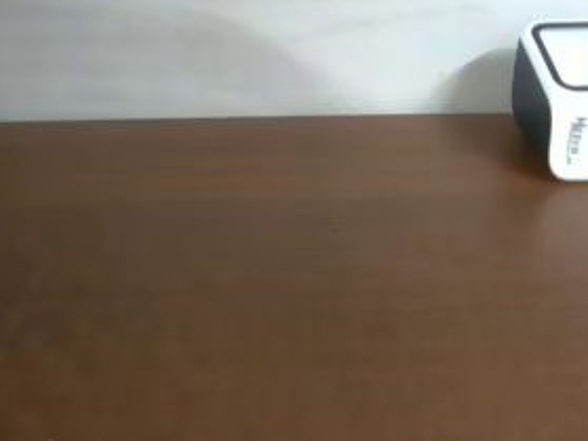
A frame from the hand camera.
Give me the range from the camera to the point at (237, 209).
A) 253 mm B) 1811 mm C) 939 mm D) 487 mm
D) 487 mm
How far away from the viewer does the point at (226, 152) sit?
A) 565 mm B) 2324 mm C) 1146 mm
A) 565 mm
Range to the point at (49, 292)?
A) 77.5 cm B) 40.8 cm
B) 40.8 cm
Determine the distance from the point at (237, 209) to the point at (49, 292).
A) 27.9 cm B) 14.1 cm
B) 14.1 cm
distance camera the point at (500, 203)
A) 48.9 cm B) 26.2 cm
A) 48.9 cm
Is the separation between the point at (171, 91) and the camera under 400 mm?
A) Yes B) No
B) No
